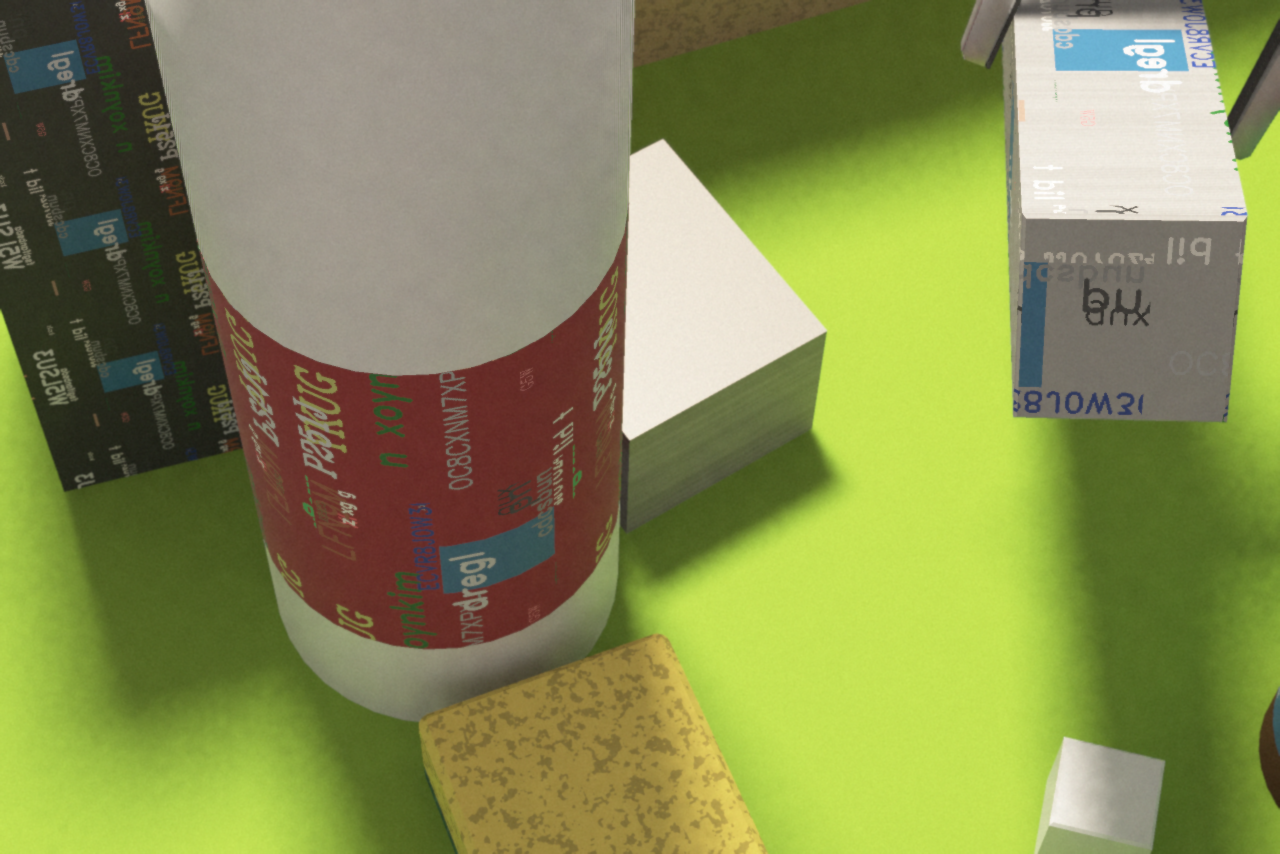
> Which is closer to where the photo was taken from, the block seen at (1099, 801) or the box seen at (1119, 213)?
the box
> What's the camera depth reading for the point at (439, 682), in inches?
22.7 inches
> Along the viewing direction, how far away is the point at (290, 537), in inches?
21.4 inches
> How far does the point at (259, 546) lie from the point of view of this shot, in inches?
24.5 inches
